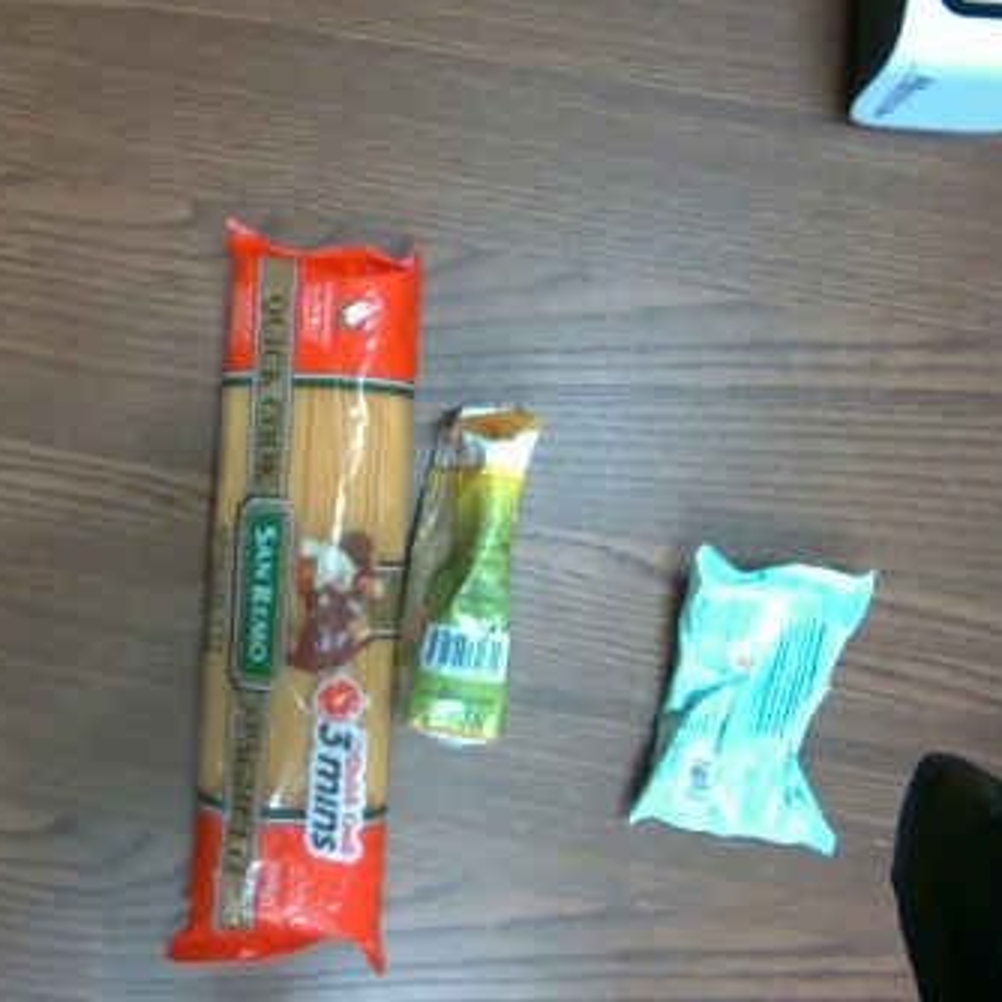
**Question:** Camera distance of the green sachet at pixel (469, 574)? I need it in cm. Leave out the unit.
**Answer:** 38.8

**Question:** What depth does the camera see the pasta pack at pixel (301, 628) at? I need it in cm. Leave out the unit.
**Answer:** 40.2

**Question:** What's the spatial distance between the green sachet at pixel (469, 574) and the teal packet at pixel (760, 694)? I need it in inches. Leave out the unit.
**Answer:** 5.7

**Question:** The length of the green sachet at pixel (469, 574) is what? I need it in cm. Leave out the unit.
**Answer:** 13.8

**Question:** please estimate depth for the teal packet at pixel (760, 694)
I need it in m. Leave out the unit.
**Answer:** 0.421

